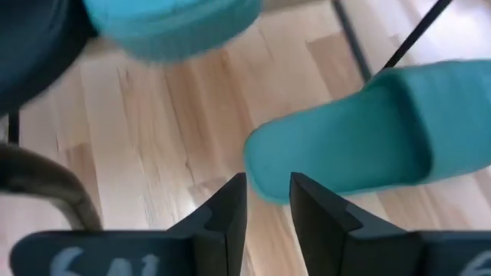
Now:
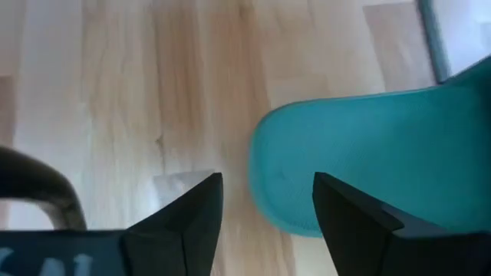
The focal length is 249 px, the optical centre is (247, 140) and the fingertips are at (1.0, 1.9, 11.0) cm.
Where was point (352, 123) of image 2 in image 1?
[305, 129]
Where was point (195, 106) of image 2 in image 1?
[205, 136]
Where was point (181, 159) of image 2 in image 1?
[203, 173]
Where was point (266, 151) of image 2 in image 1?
[254, 157]
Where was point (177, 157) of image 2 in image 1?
[200, 172]
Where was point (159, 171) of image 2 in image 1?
[191, 183]
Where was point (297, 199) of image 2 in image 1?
[279, 182]
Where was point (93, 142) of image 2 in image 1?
[146, 174]
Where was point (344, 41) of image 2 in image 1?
[297, 71]
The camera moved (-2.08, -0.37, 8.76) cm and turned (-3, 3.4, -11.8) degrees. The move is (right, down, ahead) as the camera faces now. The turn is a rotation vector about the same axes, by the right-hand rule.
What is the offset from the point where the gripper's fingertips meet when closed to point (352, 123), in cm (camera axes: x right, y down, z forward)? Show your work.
Same point in image 1: (305, 129)
Lens distortion: small
Without the rotation = (305, 129) rotated by (3, -3.4, 11.8) degrees = (292, 127)
Disparity in x = 292 − 352 = -60 px
Pixels from centre = 292 − 247 = 45 px
Depth = (focal length × move right − pixels from centre × move ahead) / disparity = (249 × (-2.08) − 45 × 8.76) / (-60) = (-517.92 − 394.2) / (-60) = -912.12 / (-60) = 15.2 cm
Right of the camera = (x − centre x) × depth / focal length = (352 − 247) × 15.2 / 249 = 6.4 cm
Down from the camera = (y − centre y) × depth / focal length = (123 − 140) × 15.2 / 249 = -1.0 cm
Offset = (right, down, depth) − fingertips = (6.4, -1.0, 15.2) − (1.0, 1.9, 11.0) = (5.4, -2.9, 4.2) cm
If I closed now, would that point be between the fingertips? no
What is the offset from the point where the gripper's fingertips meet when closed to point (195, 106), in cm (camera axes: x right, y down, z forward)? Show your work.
Same point in image 1: (205, 136)
Lens distortion: small
Without the rotation = (205, 136) rotated by (3, -3.4, 11.8) degrees = (193, 113)
Disparity in y = 113 − 106 = 7 px, too small to triangulate
Depth ≈ 18.2 cm
Right of the camera = (x − centre x) × depth / focal length = (195 − 247) × 18.2 / 249 = -3.8 cm
Down from the camera = (y − centre y) × depth / focal length = (106 − 140) × 18.2 / 249 = -2.5 cm
Offset = (right, down, depth) − fingertips = (-3.8, -2.5, 18.2) − (1.0, 1.9, 11.0) = (-4.8, -4.4, 7.2) cm
If I closed now, would that point be between the fingertips? no
